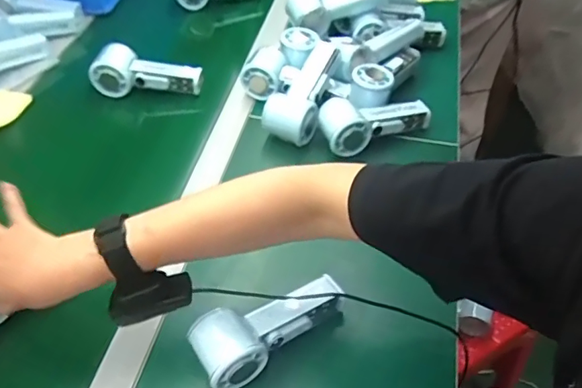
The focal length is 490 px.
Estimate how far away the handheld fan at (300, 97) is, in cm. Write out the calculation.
Edges: (321, 41), (291, 143)
Physical span ≈ 14.7 cm
Apparent span = √((321 - 291)² + (143 - 41)²) = 106 px
Depth = focal length · physical span / apparent span = 490 · 14.7 / 106 = 68.0 cm
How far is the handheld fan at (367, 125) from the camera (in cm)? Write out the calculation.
Edges: (318, 122), (428, 125)
Physical span ≈ 14.7 cm
Apparent span = √((428 - 318)² + (125 - 122)²) = 110 px
Depth = focal length · physical span / apparent span = 490 · 14.7 / 110 = 65.5 cm
